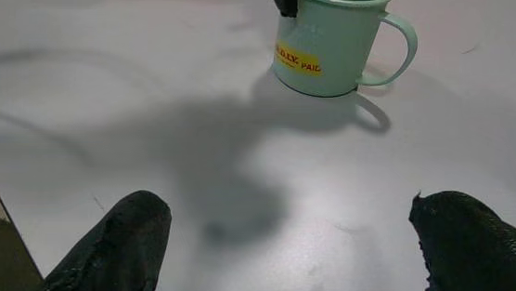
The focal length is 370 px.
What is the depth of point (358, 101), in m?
0.313
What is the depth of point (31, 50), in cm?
31.7
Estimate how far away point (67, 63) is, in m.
0.310
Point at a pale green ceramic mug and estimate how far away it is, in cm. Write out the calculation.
Pixel: (323, 49)
Edges: (279, 21), (417, 41)
Size in the image = sqrt((417 - 279)**2 + (41 - 21)**2) = 139 px
Real size ~ 10.5 cm
Depth = focal length * real size / size in the image = 370 * 10.5 / 139 = 27.9 cm
